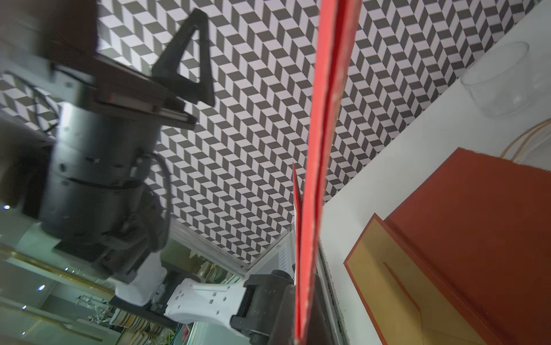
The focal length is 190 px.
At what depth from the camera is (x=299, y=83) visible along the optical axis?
437mm

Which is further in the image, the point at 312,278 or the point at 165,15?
the point at 165,15

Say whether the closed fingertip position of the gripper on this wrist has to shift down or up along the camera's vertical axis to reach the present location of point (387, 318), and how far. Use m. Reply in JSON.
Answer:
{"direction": "down", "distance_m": 0.106}

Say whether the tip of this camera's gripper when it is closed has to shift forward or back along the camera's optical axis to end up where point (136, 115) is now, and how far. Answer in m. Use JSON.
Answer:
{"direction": "forward", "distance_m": 0.052}

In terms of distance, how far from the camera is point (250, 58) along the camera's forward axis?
0.41 metres

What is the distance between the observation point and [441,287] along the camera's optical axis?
19.8 cm

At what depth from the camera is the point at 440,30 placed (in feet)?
1.45

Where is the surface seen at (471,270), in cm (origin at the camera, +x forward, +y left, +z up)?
(21.0, -20.0, -9.2)

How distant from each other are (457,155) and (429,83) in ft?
0.91

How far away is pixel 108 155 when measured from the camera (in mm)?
149

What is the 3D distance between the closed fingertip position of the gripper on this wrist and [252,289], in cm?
18.3

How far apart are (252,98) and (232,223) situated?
335 millimetres

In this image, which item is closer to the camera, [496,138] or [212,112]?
[496,138]

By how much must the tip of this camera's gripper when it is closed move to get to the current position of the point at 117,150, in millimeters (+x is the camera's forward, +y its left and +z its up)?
(57, 139, 73)

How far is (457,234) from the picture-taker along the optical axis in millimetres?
239

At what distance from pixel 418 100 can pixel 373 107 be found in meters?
0.12

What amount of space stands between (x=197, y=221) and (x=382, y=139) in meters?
0.57

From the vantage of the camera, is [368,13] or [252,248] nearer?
[368,13]

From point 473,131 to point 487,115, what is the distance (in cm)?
3.3

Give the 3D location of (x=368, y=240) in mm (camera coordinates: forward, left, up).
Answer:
(298, -125, -87)

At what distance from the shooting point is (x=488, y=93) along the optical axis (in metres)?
0.30

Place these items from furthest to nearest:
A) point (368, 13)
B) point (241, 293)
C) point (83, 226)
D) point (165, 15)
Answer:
point (368, 13), point (165, 15), point (241, 293), point (83, 226)

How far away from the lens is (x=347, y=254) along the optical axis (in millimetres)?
353

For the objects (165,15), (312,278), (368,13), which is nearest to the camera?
(312,278)

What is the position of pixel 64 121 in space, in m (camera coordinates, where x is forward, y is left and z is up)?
(0.136, 0.157, 0.038)

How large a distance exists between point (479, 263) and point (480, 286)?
0.075 ft

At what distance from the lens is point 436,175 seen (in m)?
0.31
